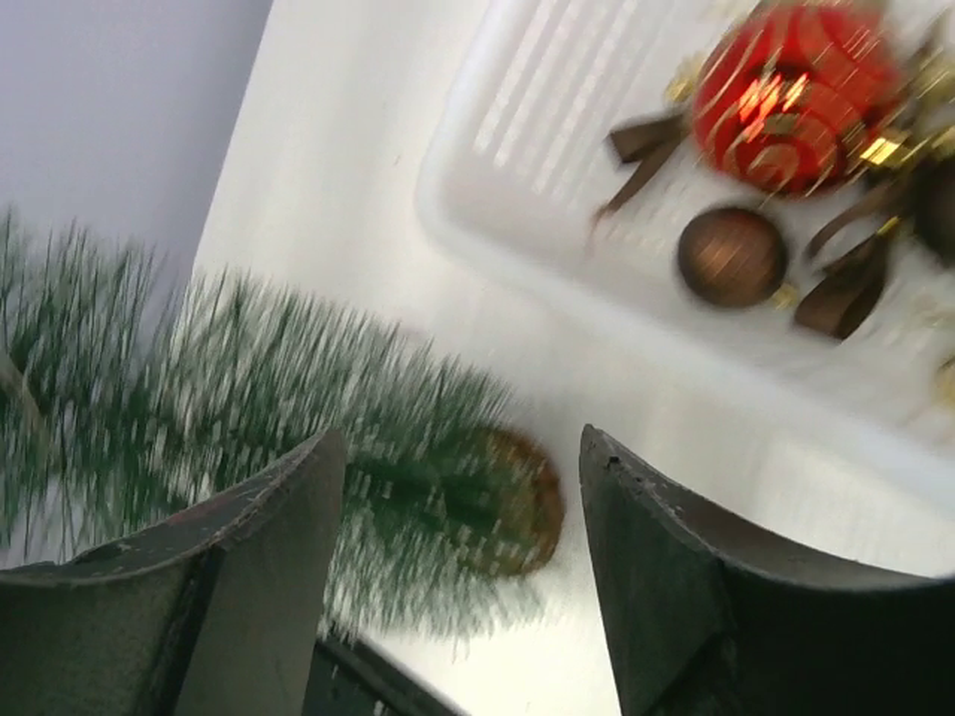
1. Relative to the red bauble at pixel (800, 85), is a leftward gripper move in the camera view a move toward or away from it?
away from
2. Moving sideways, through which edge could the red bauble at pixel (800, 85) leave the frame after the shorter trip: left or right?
right
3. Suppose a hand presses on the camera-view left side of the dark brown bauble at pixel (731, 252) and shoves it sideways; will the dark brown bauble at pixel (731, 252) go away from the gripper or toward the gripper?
away from the gripper
